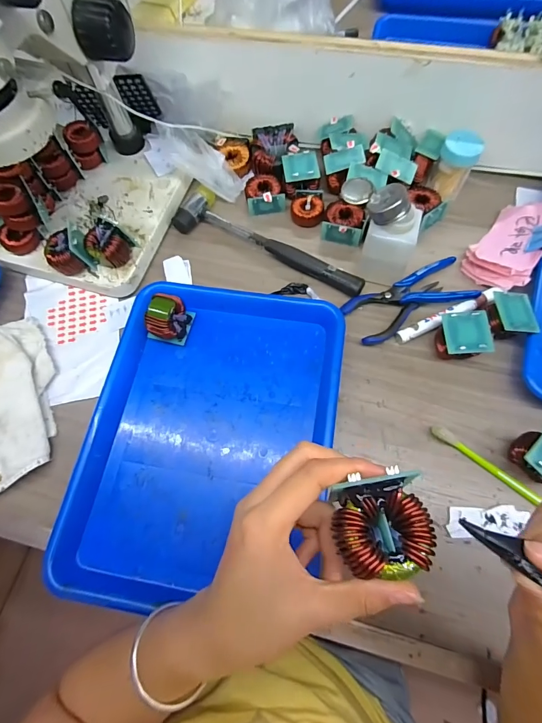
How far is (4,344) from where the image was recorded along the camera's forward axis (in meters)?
0.399

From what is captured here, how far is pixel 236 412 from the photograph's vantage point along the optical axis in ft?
1.293

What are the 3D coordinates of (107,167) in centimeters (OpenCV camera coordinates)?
(-23.4, -27.7, 50.8)

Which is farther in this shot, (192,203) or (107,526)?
(192,203)

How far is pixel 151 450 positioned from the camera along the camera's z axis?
0.386m

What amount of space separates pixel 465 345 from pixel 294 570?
29.2cm

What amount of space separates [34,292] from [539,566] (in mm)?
558

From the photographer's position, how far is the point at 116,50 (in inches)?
14.24

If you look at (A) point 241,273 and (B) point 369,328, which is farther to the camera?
(A) point 241,273

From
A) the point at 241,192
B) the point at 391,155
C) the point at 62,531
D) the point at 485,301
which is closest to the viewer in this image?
the point at 62,531

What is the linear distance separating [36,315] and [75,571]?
305 mm

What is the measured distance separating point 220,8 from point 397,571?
0.682 metres

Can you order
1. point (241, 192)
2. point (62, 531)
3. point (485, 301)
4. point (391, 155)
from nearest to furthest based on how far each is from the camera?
1. point (62, 531)
2. point (485, 301)
3. point (391, 155)
4. point (241, 192)

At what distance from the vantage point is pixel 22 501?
14.89 inches

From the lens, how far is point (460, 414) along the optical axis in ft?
1.256

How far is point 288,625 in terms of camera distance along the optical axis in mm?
166

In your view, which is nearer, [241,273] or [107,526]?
[107,526]

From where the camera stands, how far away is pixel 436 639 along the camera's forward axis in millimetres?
314

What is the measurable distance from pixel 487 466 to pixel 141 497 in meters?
0.352

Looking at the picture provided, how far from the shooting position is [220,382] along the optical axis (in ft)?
1.343

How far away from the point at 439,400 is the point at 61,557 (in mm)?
411

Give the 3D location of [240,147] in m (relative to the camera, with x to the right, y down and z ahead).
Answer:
(-0.044, -0.307, 0.512)

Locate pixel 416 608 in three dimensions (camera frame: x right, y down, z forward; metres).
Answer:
(0.133, 0.226, 0.326)
